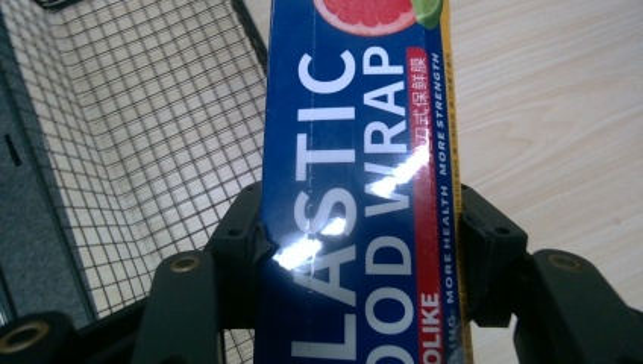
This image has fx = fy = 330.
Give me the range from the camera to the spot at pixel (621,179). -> 272 millimeters
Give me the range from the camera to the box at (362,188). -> 79 millimeters
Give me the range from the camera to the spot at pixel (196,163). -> 263 millimeters
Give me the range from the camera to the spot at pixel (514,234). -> 70 millimeters
